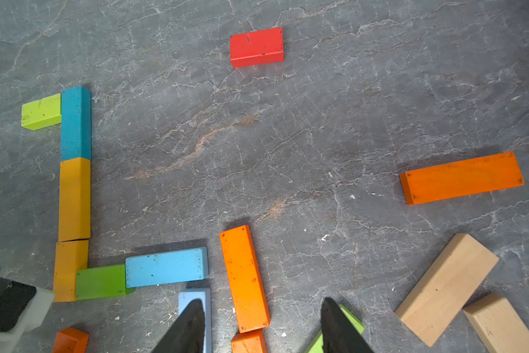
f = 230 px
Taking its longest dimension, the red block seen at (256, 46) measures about 0.061 metres.
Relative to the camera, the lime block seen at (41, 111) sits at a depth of 0.299 metres.
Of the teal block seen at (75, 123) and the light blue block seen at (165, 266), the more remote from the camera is the teal block.
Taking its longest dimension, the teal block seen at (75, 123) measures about 0.088 metres.
